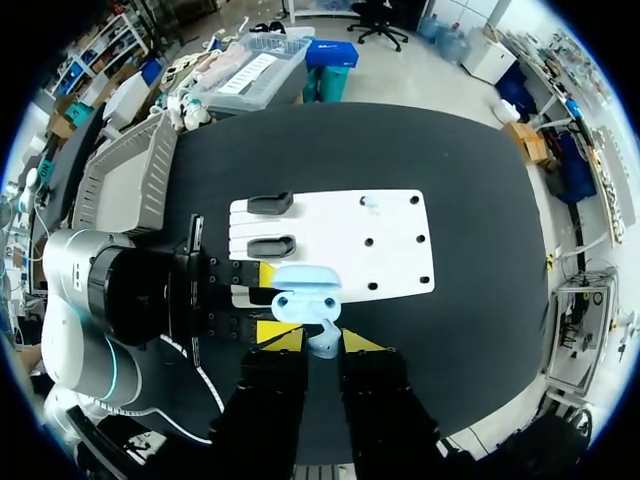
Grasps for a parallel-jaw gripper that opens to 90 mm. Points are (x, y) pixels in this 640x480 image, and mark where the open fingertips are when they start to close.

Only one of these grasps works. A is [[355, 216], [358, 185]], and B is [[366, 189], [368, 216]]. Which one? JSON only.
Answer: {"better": "B", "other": "slips"}

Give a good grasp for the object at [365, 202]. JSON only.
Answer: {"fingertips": [[368, 191], [368, 213]]}

